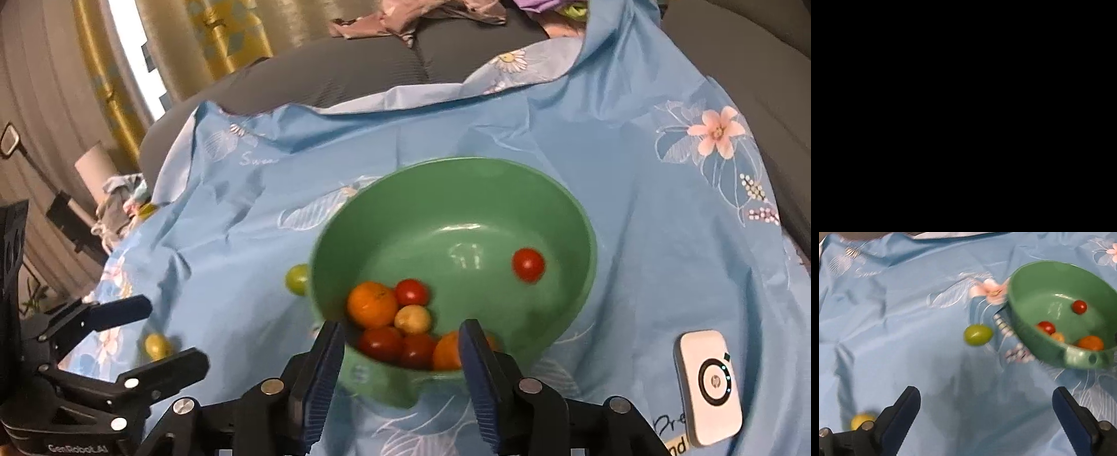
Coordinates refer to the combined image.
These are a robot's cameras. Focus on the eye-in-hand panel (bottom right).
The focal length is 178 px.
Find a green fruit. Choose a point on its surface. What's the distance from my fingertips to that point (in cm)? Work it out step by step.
Where the fingertips would meet: at (988, 386), depth ~ 13.1 cm
Green fruit: at (978, 334), depth ~ 25.9 cm
Forward = object depth - fingertip depth = 25.9 - 13.1 = 12.8 cm
Right of the fingertips ~ -1.5 cm
Down from the fingertips ~ -4.2 cm
Distance = sqrt(forward**2 + right**2 + down**2) = sqrt(12.8**2 + (-1.5)**2 + (-4.2)**2) = 13.6 cm
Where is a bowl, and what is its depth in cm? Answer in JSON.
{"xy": [1026, 322], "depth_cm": 20.5}
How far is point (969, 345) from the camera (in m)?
0.275
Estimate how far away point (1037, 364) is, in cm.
21.7
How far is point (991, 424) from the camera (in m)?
0.201
